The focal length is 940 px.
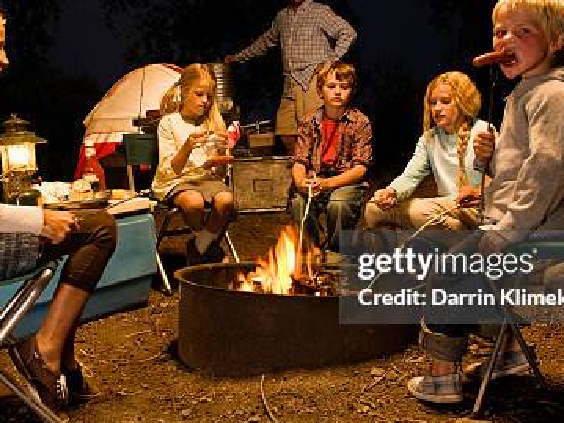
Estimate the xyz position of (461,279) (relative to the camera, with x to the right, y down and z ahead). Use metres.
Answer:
(0.70, 0.26, 3.73)

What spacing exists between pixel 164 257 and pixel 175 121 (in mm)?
1414

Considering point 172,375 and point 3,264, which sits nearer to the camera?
point 3,264

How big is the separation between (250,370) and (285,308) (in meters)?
0.35

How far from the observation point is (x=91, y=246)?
3941mm

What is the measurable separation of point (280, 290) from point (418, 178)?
1067 mm

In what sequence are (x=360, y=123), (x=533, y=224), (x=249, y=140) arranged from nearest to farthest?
(x=533, y=224)
(x=360, y=123)
(x=249, y=140)

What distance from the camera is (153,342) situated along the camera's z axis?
17.5 feet

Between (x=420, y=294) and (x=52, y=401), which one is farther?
(x=420, y=294)

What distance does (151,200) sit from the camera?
6178mm

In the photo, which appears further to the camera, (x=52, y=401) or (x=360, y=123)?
(x=360, y=123)

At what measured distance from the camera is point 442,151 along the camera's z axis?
17.0ft

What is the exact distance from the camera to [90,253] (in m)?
3.94

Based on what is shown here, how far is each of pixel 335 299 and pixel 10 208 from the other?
158 centimetres

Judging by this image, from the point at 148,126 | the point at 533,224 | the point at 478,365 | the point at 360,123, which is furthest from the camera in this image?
the point at 148,126

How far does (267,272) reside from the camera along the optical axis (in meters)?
4.86

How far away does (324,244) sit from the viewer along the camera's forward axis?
567cm

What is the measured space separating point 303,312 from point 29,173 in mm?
2214

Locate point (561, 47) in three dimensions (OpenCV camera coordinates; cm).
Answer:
(105, -61, 352)

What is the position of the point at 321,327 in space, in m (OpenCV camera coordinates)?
(0.18, 0.54, 4.37)

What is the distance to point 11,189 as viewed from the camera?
558 cm

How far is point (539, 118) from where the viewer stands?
3400 mm

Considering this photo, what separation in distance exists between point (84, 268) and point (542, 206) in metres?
1.86
